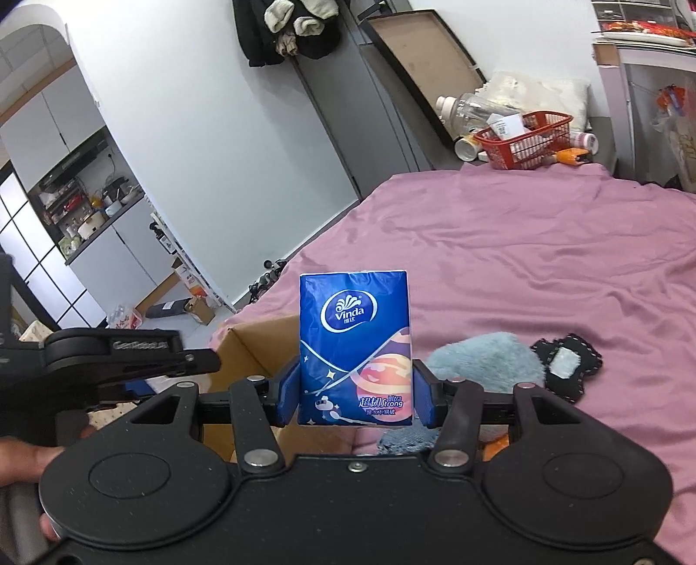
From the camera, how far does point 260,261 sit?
1.474 metres

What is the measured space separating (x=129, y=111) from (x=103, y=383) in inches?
54.43

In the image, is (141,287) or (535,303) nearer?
(535,303)

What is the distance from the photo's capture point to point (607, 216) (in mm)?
316

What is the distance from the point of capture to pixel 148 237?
2.023m

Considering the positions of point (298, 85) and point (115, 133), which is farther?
point (298, 85)

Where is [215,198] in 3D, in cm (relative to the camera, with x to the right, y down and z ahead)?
(-61.3, -37.6, 127.4)

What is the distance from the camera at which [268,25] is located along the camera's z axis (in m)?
0.875

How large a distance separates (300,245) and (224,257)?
0.394 m

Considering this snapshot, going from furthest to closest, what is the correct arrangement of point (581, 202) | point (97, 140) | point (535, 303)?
point (97, 140) → point (581, 202) → point (535, 303)

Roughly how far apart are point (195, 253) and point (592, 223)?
1.374m

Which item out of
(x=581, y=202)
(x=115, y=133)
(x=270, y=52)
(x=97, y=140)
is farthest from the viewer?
(x=97, y=140)

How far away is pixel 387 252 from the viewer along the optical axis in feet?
1.577

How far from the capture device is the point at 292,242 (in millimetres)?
1563

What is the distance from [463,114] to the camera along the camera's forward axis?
66.5 cm

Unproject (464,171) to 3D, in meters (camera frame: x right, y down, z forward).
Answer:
(0.214, -0.228, 0.593)

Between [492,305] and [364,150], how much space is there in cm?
133.0

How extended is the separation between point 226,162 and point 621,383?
4.803 ft

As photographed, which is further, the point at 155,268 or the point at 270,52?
the point at 155,268

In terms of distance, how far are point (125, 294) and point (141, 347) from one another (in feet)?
8.143

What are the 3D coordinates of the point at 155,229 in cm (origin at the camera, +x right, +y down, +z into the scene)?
(-101.9, -28.3, 139.5)

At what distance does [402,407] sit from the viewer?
0.114 meters

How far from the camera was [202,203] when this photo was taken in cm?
124.4
